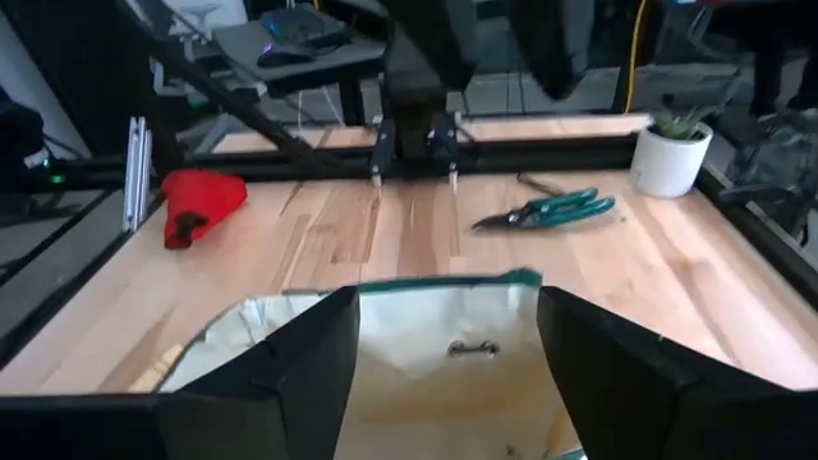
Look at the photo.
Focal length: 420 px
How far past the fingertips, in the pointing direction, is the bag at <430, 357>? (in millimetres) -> 89 mm
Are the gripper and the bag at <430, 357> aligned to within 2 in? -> No
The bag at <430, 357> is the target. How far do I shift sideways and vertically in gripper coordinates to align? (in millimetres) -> Left 4 mm / down 87 mm
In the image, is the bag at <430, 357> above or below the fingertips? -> Below
